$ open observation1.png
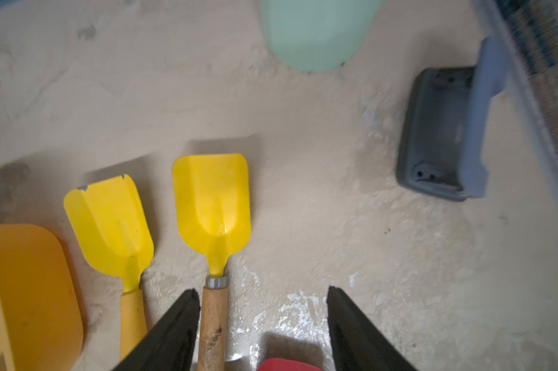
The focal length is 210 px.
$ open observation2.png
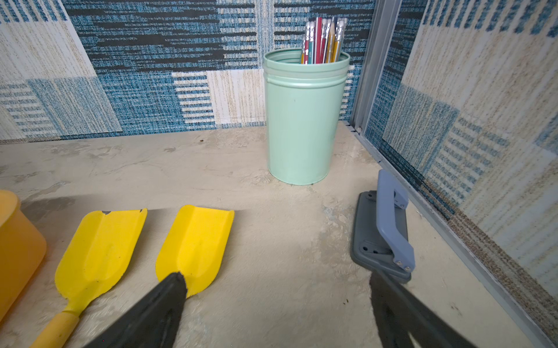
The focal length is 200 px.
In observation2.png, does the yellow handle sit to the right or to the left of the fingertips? left
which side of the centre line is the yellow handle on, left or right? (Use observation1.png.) left
